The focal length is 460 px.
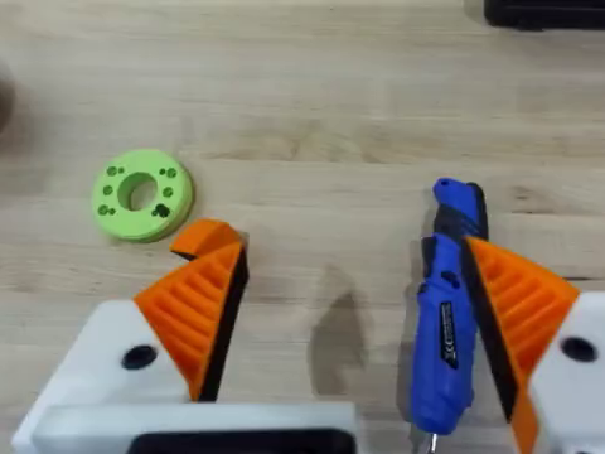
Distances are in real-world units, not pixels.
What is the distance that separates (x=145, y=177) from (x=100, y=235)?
0.228ft

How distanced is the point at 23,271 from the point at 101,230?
79mm

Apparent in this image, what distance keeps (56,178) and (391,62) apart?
0.354 meters

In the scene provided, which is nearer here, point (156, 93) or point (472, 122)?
point (472, 122)

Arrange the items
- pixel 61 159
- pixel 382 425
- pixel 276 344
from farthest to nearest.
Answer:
pixel 61 159 > pixel 276 344 > pixel 382 425

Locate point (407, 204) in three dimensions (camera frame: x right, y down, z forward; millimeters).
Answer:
(98, -21, 419)

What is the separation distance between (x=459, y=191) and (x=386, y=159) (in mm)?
83

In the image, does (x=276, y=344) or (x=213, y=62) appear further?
(x=213, y=62)

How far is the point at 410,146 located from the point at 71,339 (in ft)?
1.164

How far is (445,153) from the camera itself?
42.7 cm

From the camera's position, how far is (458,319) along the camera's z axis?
1.134 feet

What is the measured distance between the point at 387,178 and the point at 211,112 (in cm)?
19.1

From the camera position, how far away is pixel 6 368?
0.433 m

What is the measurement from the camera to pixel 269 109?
0.467 m

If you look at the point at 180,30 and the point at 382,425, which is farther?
the point at 180,30

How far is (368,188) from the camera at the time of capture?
1.408 feet

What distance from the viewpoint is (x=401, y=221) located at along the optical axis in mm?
416

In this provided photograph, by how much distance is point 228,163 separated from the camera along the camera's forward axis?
0.457 metres

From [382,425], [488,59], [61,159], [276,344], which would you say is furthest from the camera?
[61,159]

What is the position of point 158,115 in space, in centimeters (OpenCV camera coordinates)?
(-14.5, -11.4, 48.2)

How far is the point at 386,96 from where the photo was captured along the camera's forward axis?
17.80 inches

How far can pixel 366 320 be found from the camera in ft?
1.303

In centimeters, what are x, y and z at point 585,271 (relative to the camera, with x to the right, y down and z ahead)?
(24.5, 3.9, 38.0)
